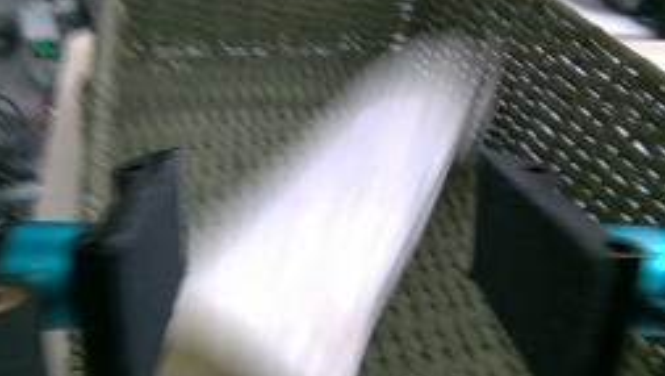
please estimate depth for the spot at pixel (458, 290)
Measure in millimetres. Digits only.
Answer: 306
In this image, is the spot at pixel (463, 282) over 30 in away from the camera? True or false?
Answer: false
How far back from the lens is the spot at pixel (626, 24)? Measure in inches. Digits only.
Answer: 94.7
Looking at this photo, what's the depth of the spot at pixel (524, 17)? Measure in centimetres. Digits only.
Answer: 35.7
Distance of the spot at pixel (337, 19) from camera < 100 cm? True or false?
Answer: true
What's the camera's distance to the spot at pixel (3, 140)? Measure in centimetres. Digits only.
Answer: 128.3
